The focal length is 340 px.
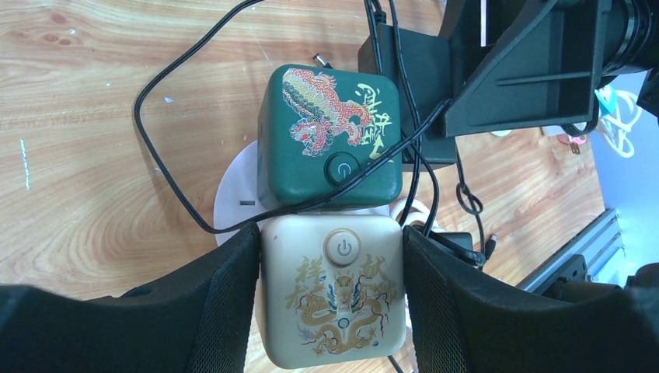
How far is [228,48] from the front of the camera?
21.1 cm

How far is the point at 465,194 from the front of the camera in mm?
340

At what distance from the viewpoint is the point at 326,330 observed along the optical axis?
0.394 feet

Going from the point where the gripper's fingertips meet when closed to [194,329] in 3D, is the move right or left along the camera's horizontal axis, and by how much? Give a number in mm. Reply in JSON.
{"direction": "left", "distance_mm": 31}

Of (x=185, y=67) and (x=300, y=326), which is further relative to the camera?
(x=185, y=67)

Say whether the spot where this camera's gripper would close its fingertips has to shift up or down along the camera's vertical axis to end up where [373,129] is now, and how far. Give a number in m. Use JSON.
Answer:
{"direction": "up", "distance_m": 0.043}

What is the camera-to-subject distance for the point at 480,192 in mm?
358

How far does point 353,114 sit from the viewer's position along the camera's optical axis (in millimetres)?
133

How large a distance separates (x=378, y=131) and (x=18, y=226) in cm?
16.2

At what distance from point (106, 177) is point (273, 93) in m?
0.105

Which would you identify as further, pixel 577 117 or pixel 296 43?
pixel 296 43

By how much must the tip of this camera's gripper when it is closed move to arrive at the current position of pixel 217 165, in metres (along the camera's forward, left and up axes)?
(0.051, 0.070, 0.033)

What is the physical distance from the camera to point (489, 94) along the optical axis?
15.8 cm

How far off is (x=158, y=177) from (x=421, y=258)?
144mm

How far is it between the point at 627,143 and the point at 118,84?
66.0 centimetres

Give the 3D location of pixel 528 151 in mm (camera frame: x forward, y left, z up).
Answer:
(433, -250, 50)

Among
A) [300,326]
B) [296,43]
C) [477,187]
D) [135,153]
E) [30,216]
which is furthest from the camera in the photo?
[477,187]

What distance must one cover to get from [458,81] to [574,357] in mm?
164

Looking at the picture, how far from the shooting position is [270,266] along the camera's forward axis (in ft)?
0.396

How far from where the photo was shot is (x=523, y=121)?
0.164 metres

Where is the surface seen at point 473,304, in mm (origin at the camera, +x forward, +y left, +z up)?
(74, -30, -25)

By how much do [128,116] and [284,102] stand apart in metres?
0.103

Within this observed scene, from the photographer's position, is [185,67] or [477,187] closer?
[185,67]

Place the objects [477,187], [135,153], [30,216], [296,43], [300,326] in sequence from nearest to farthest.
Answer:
[300,326], [30,216], [135,153], [296,43], [477,187]

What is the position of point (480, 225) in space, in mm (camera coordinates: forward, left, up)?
(350, -152, -38)

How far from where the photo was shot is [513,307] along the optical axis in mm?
62

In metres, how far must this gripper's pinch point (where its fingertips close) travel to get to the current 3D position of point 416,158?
0.053
